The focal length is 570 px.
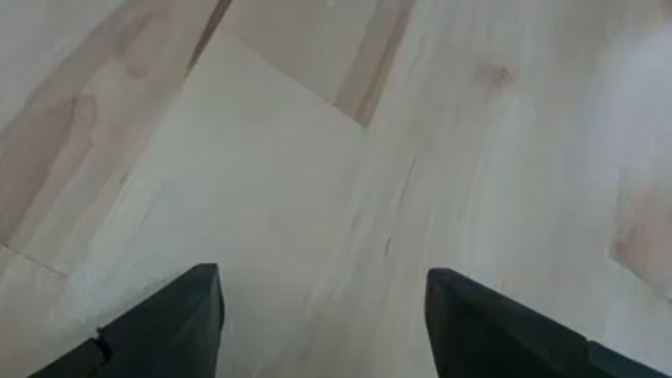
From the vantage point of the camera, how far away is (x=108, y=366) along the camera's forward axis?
6.5cm

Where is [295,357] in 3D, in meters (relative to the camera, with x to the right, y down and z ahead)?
(-0.009, 0.035, 0.117)

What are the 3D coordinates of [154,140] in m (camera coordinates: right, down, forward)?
(-0.037, -0.010, 0.112)

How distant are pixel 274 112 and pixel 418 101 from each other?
1.79 inches

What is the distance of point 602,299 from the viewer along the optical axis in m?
0.177

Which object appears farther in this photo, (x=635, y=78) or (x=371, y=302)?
(x=635, y=78)

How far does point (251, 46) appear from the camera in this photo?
0.132m

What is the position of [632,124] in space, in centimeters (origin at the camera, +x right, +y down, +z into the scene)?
(10.3, -2.3, 21.3)

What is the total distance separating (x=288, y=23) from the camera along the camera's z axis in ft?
0.457

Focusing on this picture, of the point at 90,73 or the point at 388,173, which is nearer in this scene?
the point at 90,73

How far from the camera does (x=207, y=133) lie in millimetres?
119

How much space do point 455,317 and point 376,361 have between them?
40 mm

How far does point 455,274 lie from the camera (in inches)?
4.19

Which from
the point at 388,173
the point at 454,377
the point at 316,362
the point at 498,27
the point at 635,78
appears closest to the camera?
the point at 454,377

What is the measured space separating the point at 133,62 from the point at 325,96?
4.7cm

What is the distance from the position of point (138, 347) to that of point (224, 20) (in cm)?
8.3

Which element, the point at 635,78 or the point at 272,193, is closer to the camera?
the point at 272,193

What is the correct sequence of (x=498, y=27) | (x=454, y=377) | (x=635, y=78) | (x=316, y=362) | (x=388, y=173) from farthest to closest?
(x=635, y=78)
(x=498, y=27)
(x=388, y=173)
(x=316, y=362)
(x=454, y=377)

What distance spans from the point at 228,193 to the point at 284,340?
0.032m

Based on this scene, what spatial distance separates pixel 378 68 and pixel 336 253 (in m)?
0.053

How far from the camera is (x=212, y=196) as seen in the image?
116mm

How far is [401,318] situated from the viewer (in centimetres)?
13.5

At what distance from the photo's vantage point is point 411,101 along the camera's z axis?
156 millimetres
